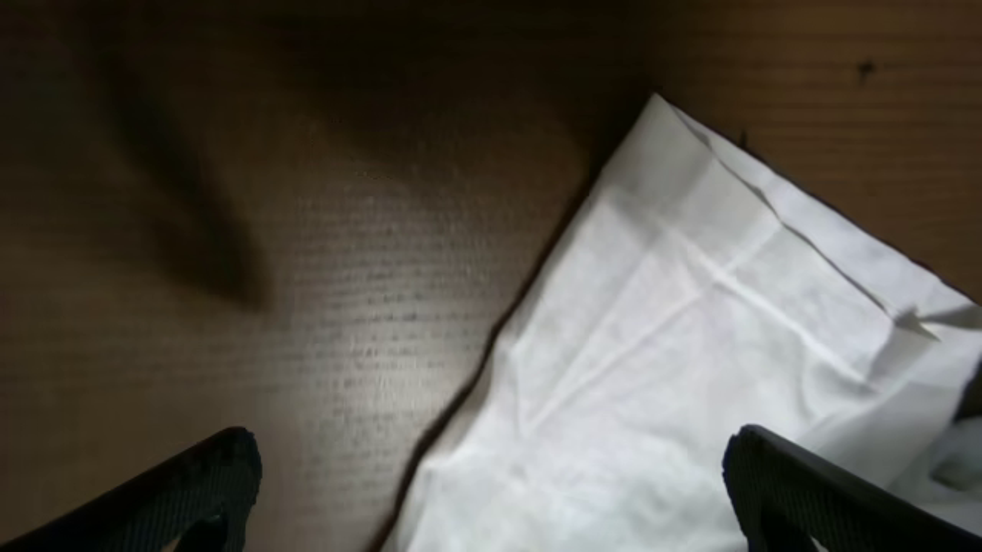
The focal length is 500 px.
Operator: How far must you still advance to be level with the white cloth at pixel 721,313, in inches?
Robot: 2.3 in.
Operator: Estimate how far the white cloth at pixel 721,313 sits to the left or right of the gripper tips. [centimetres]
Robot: 6.9 cm right.
